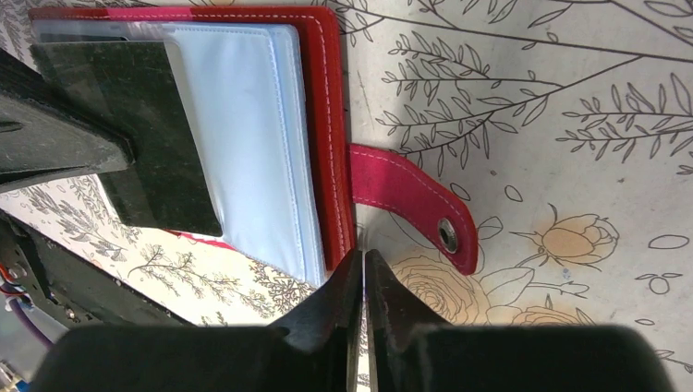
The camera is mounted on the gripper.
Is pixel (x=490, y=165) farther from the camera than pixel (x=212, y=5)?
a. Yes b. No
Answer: b
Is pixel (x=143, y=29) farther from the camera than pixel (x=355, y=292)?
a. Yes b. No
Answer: a
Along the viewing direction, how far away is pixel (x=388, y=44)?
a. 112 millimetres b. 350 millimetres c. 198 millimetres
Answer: a
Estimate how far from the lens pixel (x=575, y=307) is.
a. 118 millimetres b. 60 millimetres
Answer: a
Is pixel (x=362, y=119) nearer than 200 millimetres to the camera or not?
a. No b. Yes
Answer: b
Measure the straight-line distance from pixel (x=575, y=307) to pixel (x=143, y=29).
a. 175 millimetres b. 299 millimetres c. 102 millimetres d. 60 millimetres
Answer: a
